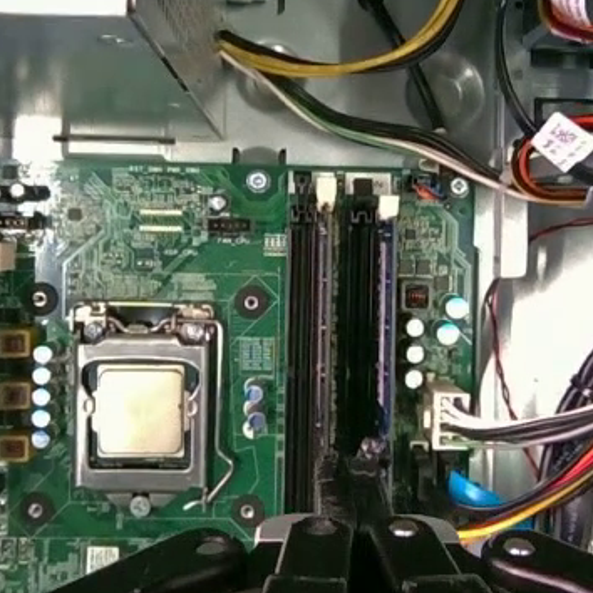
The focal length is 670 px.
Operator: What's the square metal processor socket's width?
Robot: approximately 0.031 meters
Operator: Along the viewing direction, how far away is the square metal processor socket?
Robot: approximately 0.232 meters
